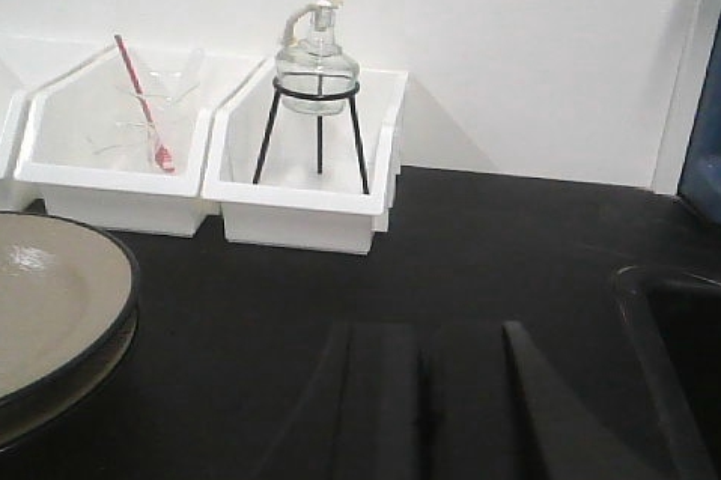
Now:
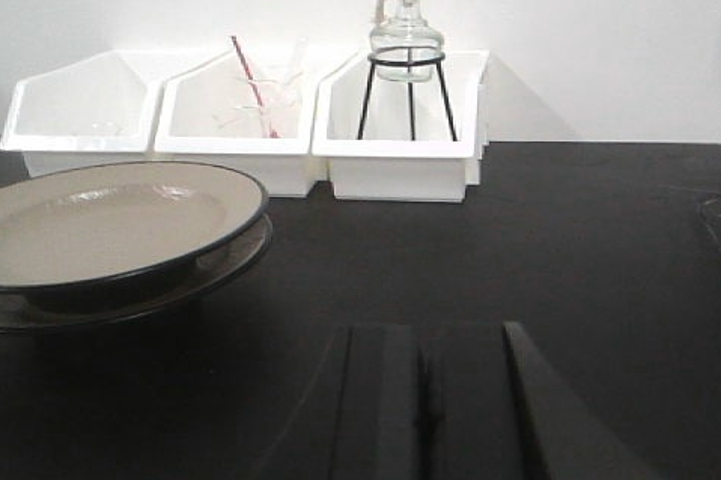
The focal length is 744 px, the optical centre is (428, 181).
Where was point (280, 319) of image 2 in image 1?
[148, 428]
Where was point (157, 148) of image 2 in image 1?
[17, 176]
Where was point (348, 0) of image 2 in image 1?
[255, 3]
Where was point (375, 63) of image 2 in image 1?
[280, 92]
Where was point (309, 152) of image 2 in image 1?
[198, 195]
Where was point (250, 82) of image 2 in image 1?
[136, 95]
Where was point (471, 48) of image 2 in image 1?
[389, 68]
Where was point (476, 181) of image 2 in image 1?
[384, 228]
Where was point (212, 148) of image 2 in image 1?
[85, 180]
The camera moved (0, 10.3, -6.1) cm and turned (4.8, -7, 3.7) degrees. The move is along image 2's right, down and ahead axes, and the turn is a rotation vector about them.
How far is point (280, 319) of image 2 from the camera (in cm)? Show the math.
Match in image 1: (148, 428)
Lens distortion: small
Corrected for the turn = (148, 428) rotated by (-4.8, 7, -3.7) degrees = (259, 504)
Disparity in y = 504 - 319 = 185 px
Pixels from centre = 504 - 181 = 323 px
Depth = (focal length × move down - pixels from centre × move ahead) / disparity = (744 × 10.3 - 323 × (-6.1)) / 185 = (7663.2 - (-1970.3)) / 185 = 9633.5 / 185 = 52.1 cm
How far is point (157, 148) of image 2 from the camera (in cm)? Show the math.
Match in image 1: (17, 176)
Lens distortion: small
Corrected for the turn = (17, 176) rotated by (-4.8, 7, -3.7) degrees = (130, 259)
Disparity in y = 259 - 148 = 111 px
Pixels from centre = 259 - 181 = 78 px
Depth = (focal length × move down - pixels from centre × move ahead) / disparity = (744 × 10.3 - 78 × (-6.1)) / 111 = (7663.2 - (-475.8)) / 111 = 8139 / 111 = 73.3 cm
